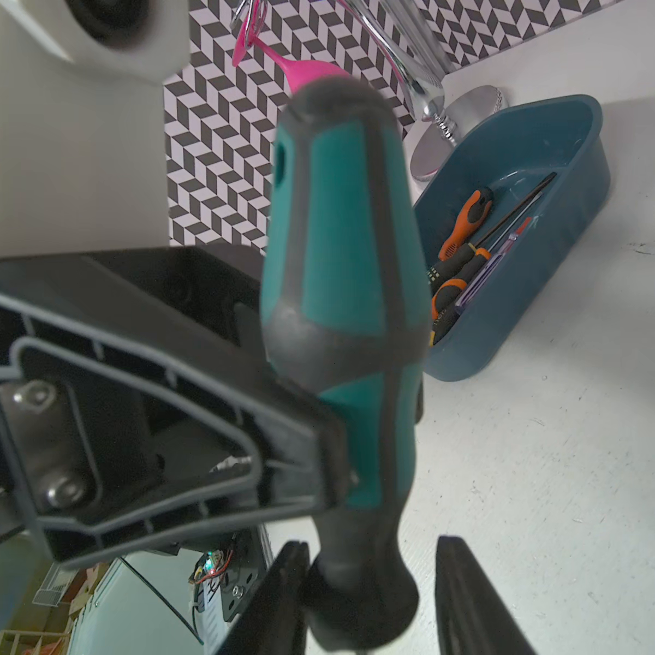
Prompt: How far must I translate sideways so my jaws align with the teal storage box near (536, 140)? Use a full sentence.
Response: Seen from the wrist camera, the teal storage box near (536, 140) is offset from the fingertips by 16.8 cm right.

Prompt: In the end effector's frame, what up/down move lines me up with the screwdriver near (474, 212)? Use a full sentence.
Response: In gripper coordinates, the vertical correction needed to align with the screwdriver near (474, 212) is 3.1 cm up.

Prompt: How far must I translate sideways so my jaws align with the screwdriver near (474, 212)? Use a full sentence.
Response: Seen from the wrist camera, the screwdriver near (474, 212) is offset from the fingertips by 12.1 cm right.

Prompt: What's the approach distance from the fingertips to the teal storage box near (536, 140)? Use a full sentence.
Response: Projected onto the approach axis, the distance from the fingertips to the teal storage box near (536, 140) comes to 32.1 cm.

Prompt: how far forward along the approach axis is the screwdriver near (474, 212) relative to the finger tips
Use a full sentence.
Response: Along the tool axis, the screwdriver near (474, 212) sits beyond the tool tip by 32.1 cm.

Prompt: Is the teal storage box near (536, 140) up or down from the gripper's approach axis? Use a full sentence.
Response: To aim directly at the teal storage box near (536, 140), the end effector must shift, in its own frame, up.

